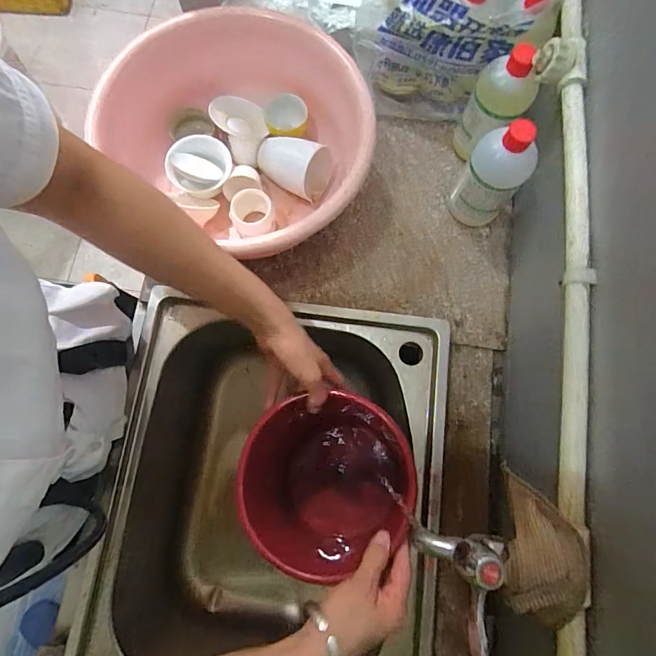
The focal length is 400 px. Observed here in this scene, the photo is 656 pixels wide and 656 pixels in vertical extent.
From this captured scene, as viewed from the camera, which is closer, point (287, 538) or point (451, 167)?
point (287, 538)

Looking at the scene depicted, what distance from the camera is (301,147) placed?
0.529 m

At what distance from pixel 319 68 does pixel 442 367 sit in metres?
0.412

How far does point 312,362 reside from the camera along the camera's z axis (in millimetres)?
421

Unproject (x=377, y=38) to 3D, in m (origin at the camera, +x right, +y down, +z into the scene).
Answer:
(0.065, -0.379, 0.523)

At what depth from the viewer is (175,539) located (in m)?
0.544

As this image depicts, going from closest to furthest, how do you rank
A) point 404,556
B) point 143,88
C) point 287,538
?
point 404,556, point 287,538, point 143,88

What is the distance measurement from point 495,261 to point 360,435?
313mm

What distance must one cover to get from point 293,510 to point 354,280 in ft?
1.063

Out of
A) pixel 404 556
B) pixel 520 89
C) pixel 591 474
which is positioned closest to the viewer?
pixel 591 474

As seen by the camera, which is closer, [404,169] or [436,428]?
[436,428]

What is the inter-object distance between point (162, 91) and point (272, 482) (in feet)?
1.948

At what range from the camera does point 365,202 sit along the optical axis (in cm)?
57.2

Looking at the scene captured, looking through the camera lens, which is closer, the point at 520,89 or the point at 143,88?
the point at 520,89

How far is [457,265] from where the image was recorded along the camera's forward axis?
0.558m

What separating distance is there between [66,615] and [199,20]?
0.737 meters

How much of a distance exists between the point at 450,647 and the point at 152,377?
1.554 feet

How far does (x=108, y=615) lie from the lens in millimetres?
452

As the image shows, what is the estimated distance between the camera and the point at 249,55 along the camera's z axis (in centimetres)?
53.8

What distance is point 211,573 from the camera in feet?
2.040

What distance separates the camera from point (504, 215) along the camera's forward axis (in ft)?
1.893

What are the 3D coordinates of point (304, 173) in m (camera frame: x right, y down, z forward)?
(-0.031, -0.207, 0.536)

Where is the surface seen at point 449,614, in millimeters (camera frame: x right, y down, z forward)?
(139, 327, 457)
